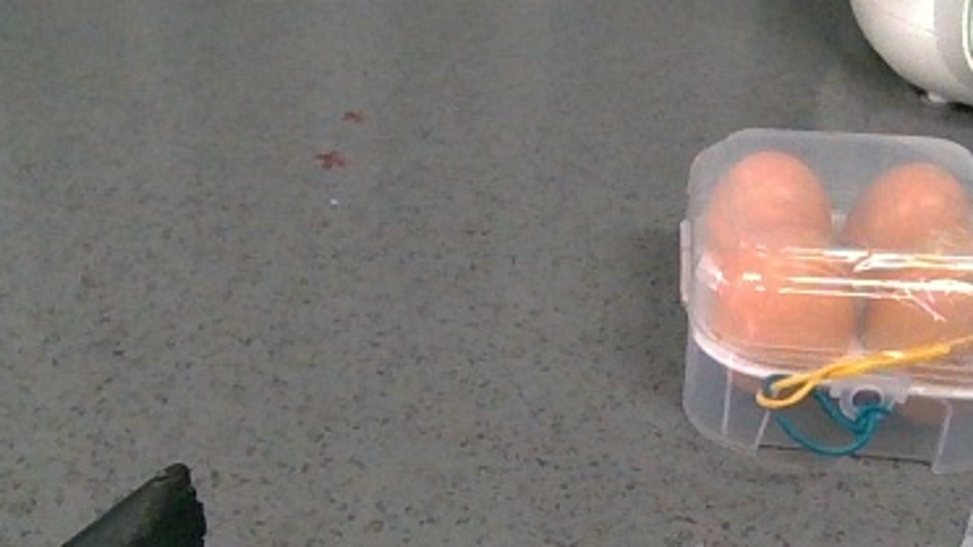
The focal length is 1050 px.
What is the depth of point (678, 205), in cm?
44.6
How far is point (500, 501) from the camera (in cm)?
29.3
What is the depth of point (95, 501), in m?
0.285
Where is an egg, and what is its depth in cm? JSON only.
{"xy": [914, 210], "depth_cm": 33.3}
